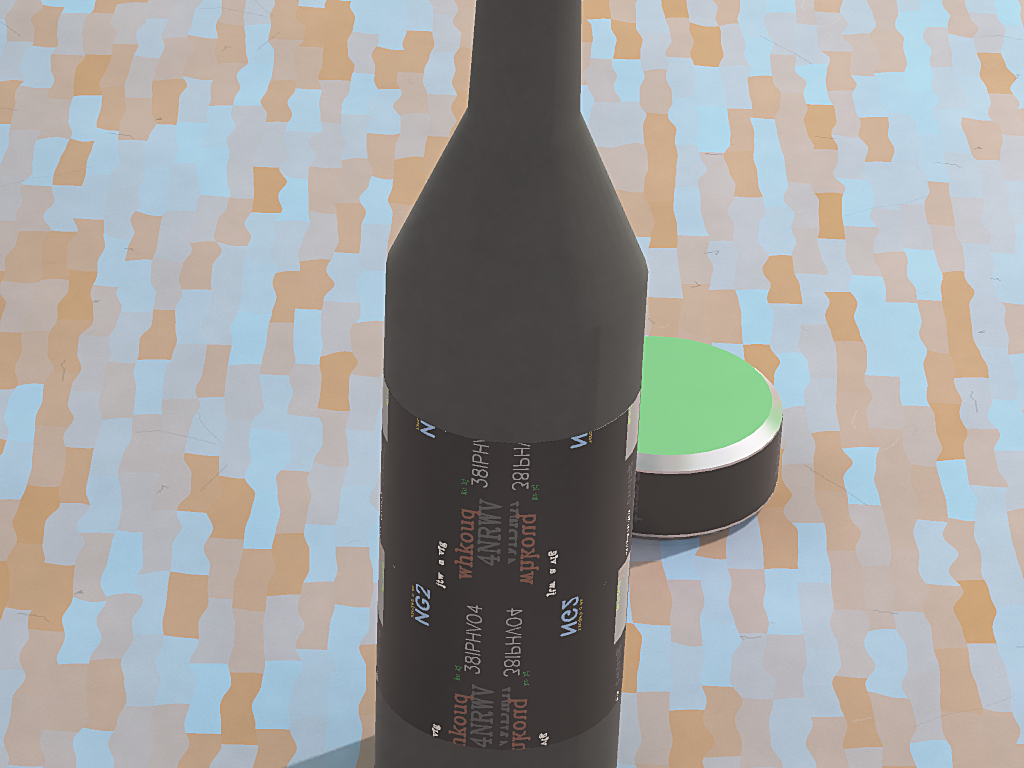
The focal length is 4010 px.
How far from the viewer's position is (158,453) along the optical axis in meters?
1.409

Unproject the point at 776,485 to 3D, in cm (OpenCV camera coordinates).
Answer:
(9.3, 3.6, 140.6)

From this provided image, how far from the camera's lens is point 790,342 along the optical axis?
4.882ft

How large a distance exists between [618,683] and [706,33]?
0.532 meters

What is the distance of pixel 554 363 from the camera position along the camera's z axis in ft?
3.724

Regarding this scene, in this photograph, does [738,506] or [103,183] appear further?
[103,183]

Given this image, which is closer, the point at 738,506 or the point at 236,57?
the point at 738,506

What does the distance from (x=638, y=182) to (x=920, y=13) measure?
200mm

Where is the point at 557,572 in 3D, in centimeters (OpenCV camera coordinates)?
(1.3, 5.5, 117.5)

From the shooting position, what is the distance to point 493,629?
1183mm

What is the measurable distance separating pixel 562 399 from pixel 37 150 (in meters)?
0.501

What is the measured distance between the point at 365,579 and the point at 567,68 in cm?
28.7

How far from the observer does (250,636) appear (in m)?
1.318

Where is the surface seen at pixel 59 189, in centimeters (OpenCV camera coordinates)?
(-17.7, -7.6, 156.5)

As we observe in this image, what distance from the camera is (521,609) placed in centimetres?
117.9

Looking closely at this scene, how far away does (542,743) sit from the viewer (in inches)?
47.54

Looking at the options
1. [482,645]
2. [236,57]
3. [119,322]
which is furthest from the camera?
[236,57]

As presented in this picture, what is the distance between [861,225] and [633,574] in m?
0.261

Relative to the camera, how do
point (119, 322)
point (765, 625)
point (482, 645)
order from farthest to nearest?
point (119, 322) > point (765, 625) > point (482, 645)

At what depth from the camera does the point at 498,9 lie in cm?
110.3

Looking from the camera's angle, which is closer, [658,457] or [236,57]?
[658,457]

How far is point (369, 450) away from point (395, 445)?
244 millimetres

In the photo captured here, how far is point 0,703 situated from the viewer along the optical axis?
128.3 cm
